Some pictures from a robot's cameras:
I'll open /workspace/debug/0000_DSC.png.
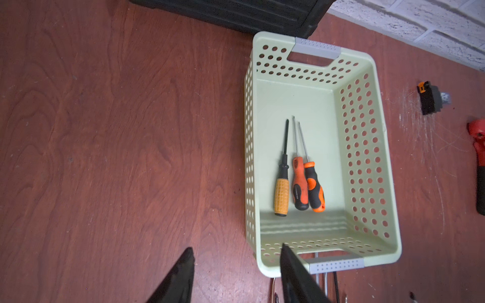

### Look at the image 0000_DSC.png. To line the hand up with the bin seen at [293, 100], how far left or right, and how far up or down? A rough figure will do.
11 cm to the right / 3 cm up.

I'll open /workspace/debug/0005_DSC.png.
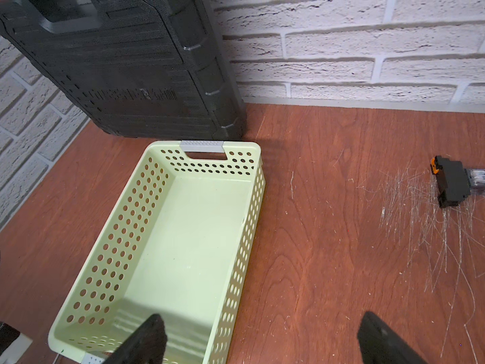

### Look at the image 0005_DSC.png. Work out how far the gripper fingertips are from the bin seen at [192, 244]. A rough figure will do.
31 cm.

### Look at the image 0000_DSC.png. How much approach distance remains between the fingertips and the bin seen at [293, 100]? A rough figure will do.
27 cm.

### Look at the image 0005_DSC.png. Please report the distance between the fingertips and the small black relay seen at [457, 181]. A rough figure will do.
35 cm.

